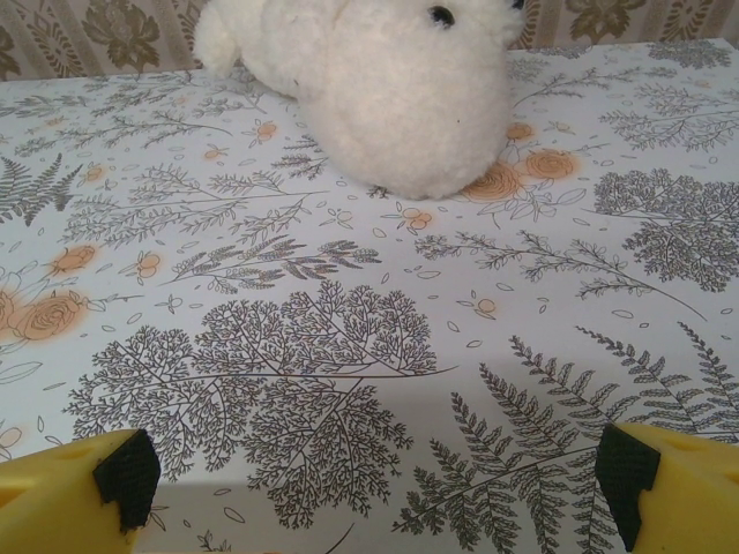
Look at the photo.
**Question:** Say whether pixel (91, 495) is located less than 20 cm from the camera that shot this.
**Answer:** Yes

**Question:** I'd like the distance from the camera to pixel (292, 286).
**Answer:** Approximately 22 cm

**Question:** Range to pixel (386, 35)?
**Answer:** Approximately 20 cm

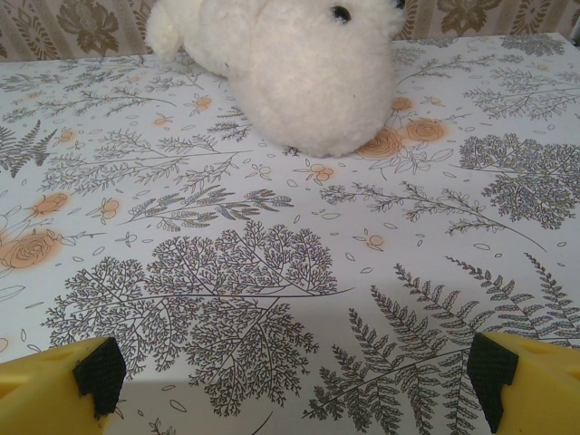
**Question:** Say whether pixel (352, 61) is located less than 10 cm from the camera that shot this.
**Answer:** No

**Question:** I'd like the distance from the camera to pixel (323, 249).
**Answer:** Approximately 20 cm

**Question:** Range to pixel (551, 113)?
**Answer:** Approximately 28 cm

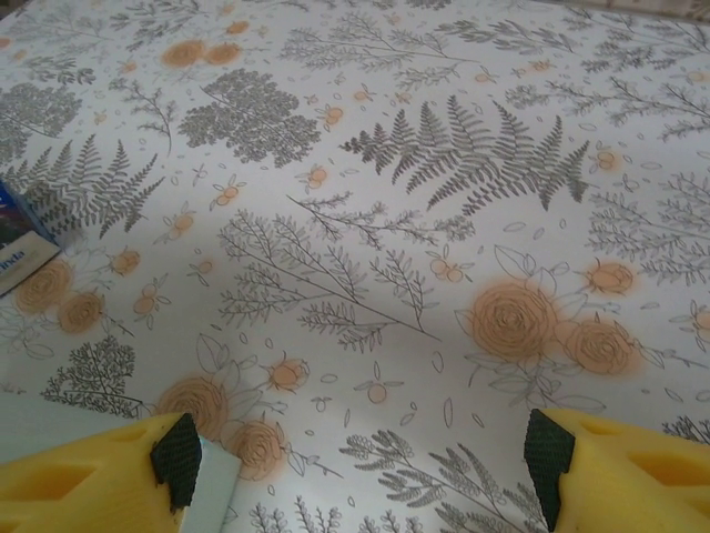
**Question:** Say whether pixel (429, 409) is located less than 10 cm from the camera that shot this.
**Answer:** No

**Question:** I'd like the distance from the camera to pixel (425, 94).
**Answer:** Approximately 31 cm

**Question:** Range to pixel (333, 264)?
**Answer:** Approximately 25 cm

